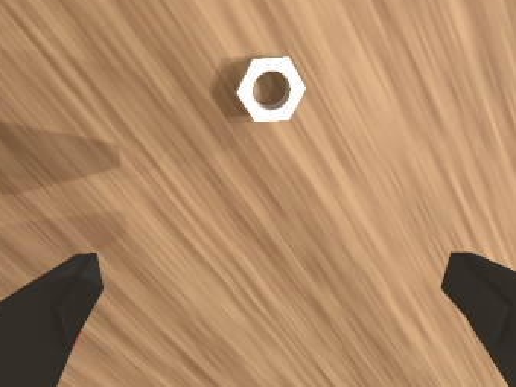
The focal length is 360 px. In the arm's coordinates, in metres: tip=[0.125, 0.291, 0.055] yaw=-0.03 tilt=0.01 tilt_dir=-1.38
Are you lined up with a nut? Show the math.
Nut: at (293, 89)
Where the gripper would land: (251, 147)
Offset right in the image: about 0.020 m
Offset up in the image: about 0.037 m
Image right, in the arm's axes = (cos(yaw), sin(yaw)) = (cos(-0.03), sin(-0.03)) = (1.000, -0.030)
Image up, in the arm's axes = (-sin(yaw), cos(yaw)) = (0.030, 1.000)
Move = offset right * image right + offset up * image up = 0.020 * (1.000, -0.030) + 0.037 * (0.030, 1.000) = (0.021, 0.036) m
New position = tip + move = (0.125, 0.291) + (0.021, 0.036) = (0.146, 0.327) m
Distance to move = sqrt(0.021^2 + 0.036^2) = 0.042 m
Lined up (within 0.02 m)? 0.042 >= 0.02, so no
